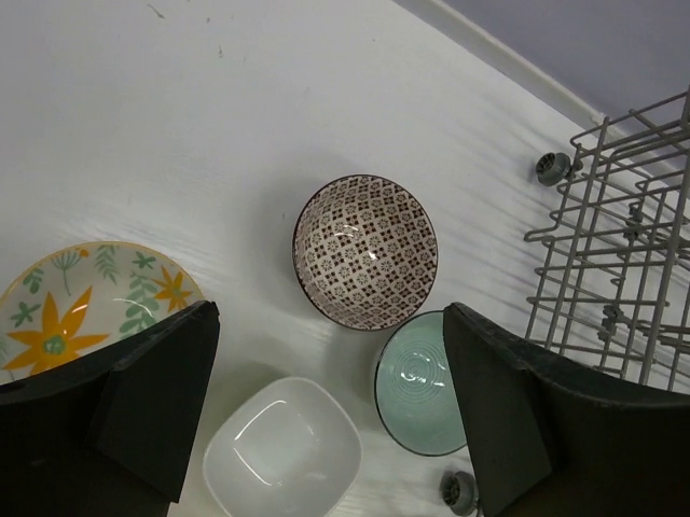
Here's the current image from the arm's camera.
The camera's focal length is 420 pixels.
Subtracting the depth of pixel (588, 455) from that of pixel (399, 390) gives 28.8cm.
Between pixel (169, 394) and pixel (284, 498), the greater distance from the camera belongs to pixel (284, 498).
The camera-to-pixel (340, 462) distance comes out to 32.1cm.
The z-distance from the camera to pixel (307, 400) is 31.8cm.
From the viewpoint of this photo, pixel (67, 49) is 30.5cm away.
